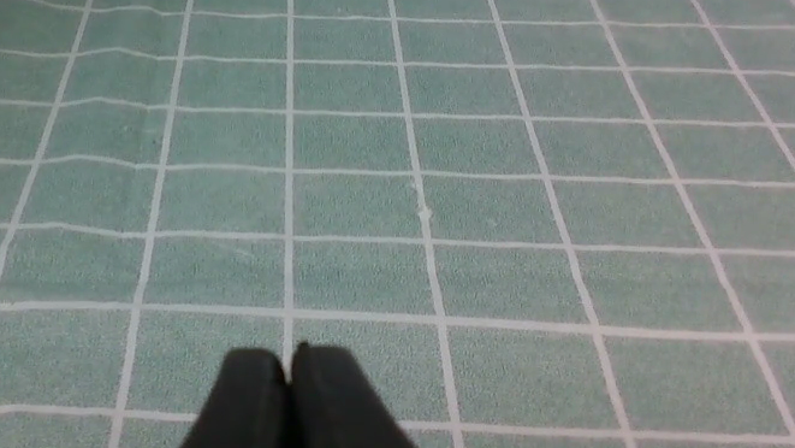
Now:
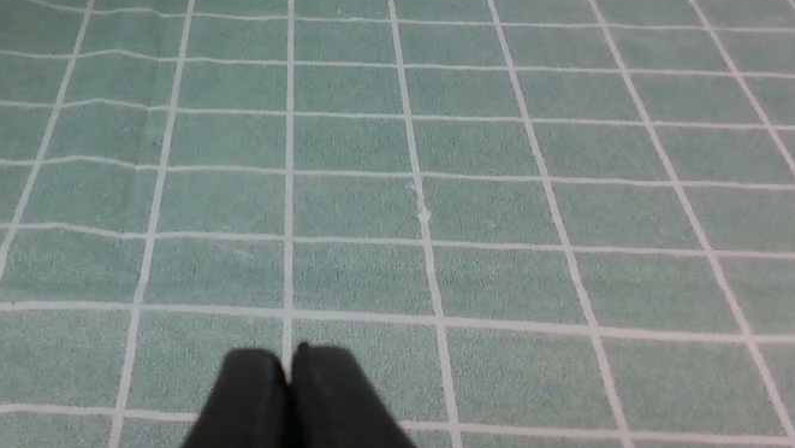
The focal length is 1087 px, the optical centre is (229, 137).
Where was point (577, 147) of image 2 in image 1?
[578, 145]
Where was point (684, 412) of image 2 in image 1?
on the gripper
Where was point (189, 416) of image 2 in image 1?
[189, 416]
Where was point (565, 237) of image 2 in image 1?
[566, 236]
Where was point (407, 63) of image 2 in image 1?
[407, 61]
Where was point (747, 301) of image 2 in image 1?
[749, 300]
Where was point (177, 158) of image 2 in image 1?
[176, 157]
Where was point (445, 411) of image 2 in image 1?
[447, 410]
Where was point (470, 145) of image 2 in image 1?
[471, 143]
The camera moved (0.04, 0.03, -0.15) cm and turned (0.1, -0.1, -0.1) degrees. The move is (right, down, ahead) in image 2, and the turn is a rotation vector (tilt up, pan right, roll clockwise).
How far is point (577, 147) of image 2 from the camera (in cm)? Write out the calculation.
Same point in image 1: (578, 145)
Lens distortion: small
With the camera's turn undone = (578, 145) rotated by (-0.1, 0.1, 0.1) degrees = (580, 148)
Disparity in x = 580 - 577 = 3 px, too small to triangulate
Depth by eye ≈ 43.6 cm
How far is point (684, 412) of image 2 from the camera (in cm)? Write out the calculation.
Same point in image 1: it moves with the camera, so can't triangulate
Depth by eye ≈ 10.2 cm
